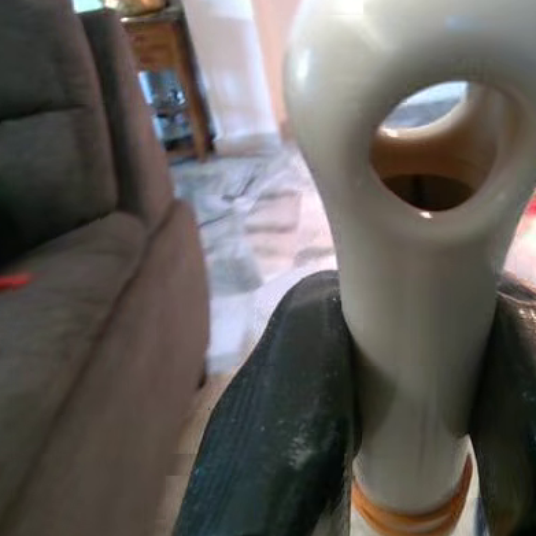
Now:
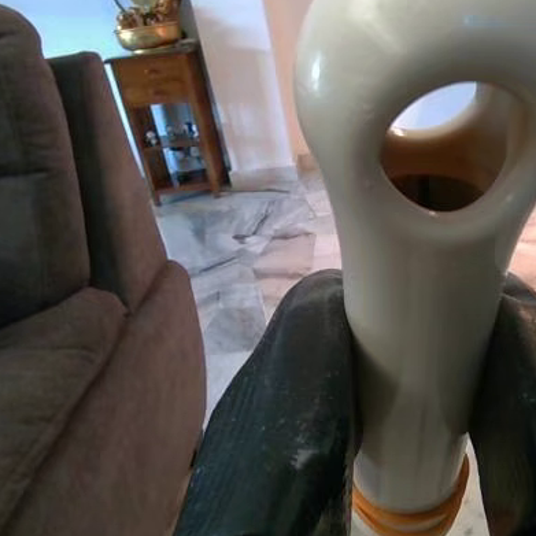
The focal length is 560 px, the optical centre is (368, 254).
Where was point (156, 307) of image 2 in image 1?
[174, 232]
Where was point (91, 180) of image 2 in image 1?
[116, 118]
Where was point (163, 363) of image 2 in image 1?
[181, 280]
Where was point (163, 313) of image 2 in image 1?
[179, 237]
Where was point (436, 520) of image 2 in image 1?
on the gripper
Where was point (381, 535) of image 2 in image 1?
on the gripper
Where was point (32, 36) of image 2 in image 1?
out of view
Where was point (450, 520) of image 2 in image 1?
on the gripper
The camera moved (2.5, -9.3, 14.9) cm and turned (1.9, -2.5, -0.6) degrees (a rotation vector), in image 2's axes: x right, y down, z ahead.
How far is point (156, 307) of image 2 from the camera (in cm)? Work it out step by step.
Same point in image 1: (174, 232)
Lens distortion: small
With the camera's turn undone = (174, 232) rotated by (-1.9, 2.5, 0.6) degrees = (201, 249)
Parallax in y = 249 - 307 = -58 px
Pixels from centre = 249 - 254 = -5 px
Depth = (focal length × move down - pixels from centre × move ahead) / parallax = (560 × (-9.3) - (-5) × 14.9) / (-58) = (-5208 - (-74.5)) / (-58) = -5133.5 / (-58) = 88.5 cm
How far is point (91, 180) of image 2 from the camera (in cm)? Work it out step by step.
Same point in image 1: (116, 118)
Lens distortion: small
With the camera's turn undone = (116, 118) rotated by (-1.9, 2.5, 0.6) degrees = (148, 137)
Parallax in x = 148 - 91 = 57 px
Pixels from centre = 148 - 368 = -220 px
Depth = (focal length × move right - pixels from centre × move ahead) / parallax = (560 × 2.5 - (-220) × 14.9) / 57 = (1400 - (-3278)) / 57 = 4678 / 57 = 82.1 cm
